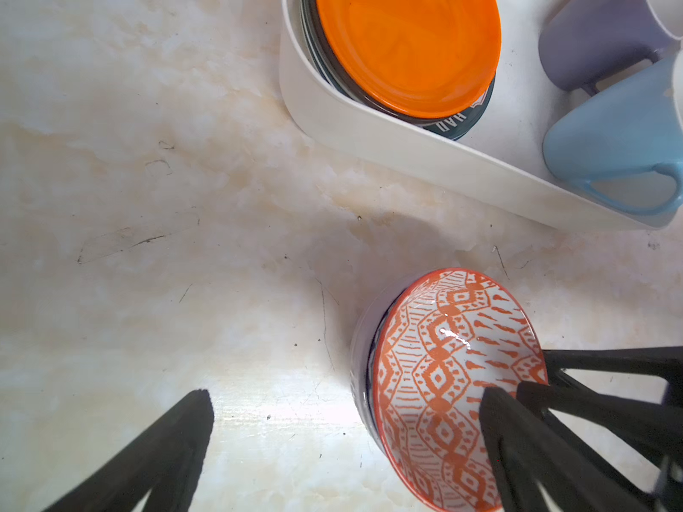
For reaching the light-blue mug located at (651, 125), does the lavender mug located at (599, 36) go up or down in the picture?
Down
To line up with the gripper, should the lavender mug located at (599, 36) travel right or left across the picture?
Left
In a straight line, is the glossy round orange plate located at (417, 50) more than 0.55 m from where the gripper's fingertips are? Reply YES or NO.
NO
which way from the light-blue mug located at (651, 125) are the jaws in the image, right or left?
Left
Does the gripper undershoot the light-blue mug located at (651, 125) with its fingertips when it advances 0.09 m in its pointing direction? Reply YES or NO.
YES
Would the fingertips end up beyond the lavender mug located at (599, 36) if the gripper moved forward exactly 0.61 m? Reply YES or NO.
YES
